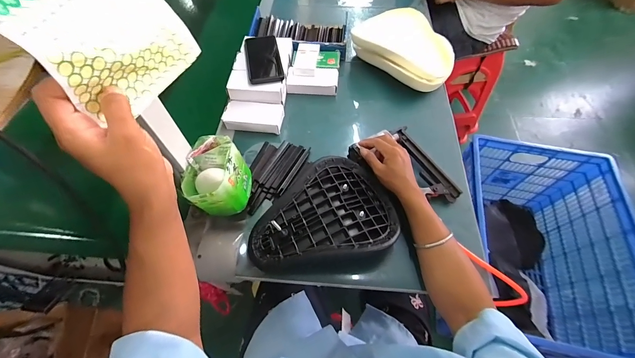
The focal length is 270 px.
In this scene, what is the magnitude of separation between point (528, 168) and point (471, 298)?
989 mm

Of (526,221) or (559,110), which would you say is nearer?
(526,221)

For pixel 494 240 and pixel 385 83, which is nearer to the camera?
pixel 385 83

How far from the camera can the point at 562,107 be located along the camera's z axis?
67.91 inches

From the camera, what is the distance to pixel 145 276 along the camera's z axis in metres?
0.283

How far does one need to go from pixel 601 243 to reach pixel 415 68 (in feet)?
3.276

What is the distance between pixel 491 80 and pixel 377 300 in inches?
43.61

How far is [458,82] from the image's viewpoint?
1.186 metres

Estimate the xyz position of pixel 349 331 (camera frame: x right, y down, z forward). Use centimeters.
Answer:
(7.0, 33.4, 60.0)

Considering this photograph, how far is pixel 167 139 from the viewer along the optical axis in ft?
1.210

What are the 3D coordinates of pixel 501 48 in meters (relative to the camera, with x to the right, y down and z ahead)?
(0.718, -0.508, 1.066)

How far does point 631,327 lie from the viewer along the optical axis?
0.841m

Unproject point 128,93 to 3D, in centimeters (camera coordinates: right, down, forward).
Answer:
(-18.1, -8.2, 26.1)

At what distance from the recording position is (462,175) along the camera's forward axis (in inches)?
22.23

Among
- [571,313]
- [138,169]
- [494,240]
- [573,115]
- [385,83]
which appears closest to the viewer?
[138,169]

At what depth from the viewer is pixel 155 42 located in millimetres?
270

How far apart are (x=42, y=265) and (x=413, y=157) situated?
3.524 ft

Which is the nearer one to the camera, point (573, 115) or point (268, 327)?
point (268, 327)

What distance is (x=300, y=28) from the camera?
0.786m

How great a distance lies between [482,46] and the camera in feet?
3.454

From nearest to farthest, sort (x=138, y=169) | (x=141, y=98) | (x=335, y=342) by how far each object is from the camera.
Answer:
1. (x=138, y=169)
2. (x=141, y=98)
3. (x=335, y=342)

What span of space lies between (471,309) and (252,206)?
392 millimetres

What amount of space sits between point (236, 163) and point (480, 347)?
1.326 feet
